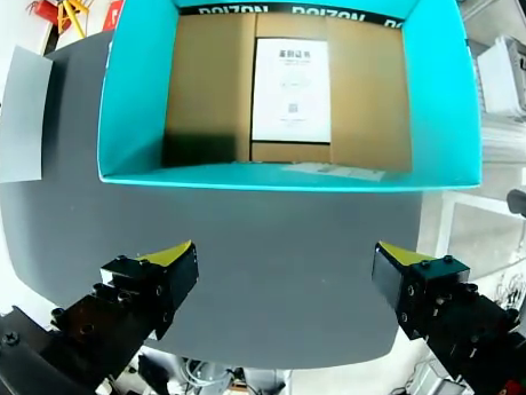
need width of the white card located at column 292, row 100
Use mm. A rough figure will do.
113 millimeters.
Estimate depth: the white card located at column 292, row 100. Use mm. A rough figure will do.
347 millimeters.
